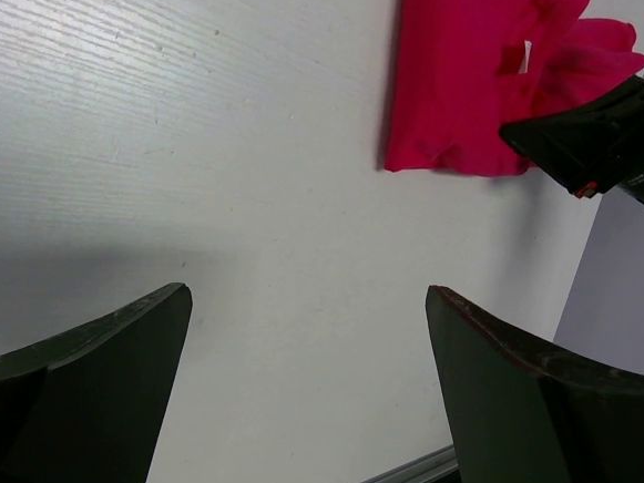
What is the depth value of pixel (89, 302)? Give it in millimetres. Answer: 242 millimetres
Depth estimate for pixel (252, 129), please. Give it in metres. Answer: 0.275 metres
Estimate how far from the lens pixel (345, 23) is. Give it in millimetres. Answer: 296 millimetres
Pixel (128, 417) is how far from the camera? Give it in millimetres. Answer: 105 millimetres
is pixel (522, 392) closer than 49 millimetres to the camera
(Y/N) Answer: N
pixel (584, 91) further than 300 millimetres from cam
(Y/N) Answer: Y
